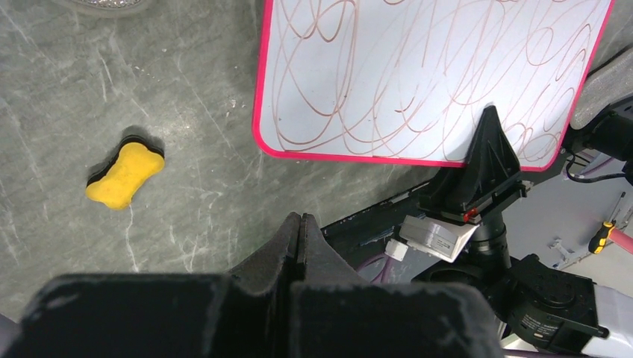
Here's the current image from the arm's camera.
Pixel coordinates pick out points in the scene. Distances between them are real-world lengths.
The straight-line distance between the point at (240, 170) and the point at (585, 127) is 22.3 inches.
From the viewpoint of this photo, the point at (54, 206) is 11.8 inches away.
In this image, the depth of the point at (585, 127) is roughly 20.9 inches.
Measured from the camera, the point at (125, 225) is 13.3 inches away.
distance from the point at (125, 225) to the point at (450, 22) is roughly 14.9 inches
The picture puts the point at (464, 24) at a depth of 11.7 inches.
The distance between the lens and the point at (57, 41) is 9.3 inches.
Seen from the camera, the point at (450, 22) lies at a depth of 11.4 inches.
